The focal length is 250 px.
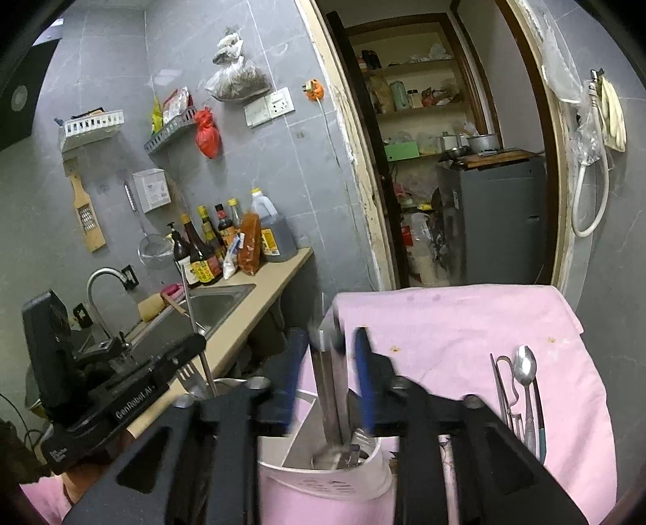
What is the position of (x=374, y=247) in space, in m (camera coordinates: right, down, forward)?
(0.159, -0.082, 0.800)

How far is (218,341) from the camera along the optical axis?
19.48 inches

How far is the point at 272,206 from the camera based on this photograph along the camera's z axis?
0.75 metres

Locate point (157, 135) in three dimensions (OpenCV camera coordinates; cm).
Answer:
(-62.9, -51.7, 66.7)

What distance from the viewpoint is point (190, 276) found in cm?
81.0

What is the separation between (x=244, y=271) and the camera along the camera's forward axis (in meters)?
0.80

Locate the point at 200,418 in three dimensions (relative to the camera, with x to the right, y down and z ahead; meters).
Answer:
(-0.041, 0.048, 0.064)

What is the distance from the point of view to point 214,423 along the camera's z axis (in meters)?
0.06

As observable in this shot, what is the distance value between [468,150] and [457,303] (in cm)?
113.7

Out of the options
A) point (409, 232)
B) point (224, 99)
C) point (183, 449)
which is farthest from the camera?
point (409, 232)

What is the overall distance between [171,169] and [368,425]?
114.7 centimetres

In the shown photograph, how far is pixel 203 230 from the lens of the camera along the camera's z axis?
83.7 centimetres

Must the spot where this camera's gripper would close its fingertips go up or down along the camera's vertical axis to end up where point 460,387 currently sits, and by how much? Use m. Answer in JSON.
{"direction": "down", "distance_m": 0.112}

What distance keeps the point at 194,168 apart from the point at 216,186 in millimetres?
141

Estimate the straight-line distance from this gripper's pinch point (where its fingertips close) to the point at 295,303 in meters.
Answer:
0.88

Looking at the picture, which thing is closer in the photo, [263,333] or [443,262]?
[263,333]

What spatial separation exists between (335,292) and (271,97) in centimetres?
71.7

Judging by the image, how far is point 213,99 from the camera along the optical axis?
0.66 m

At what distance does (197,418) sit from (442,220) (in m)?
1.63

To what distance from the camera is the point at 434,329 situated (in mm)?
364

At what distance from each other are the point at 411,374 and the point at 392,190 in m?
1.32

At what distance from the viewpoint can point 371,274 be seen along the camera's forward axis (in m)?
0.84

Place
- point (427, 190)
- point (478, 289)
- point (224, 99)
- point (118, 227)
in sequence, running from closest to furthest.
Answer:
1. point (478, 289)
2. point (224, 99)
3. point (118, 227)
4. point (427, 190)

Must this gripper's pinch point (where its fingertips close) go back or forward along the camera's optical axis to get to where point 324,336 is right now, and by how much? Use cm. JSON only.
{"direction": "back", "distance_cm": 2.0}

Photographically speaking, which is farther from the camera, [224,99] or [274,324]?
[274,324]

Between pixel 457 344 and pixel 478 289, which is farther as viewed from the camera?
pixel 478 289

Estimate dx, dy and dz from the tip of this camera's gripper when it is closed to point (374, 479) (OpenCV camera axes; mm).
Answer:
(39, 133, 20)
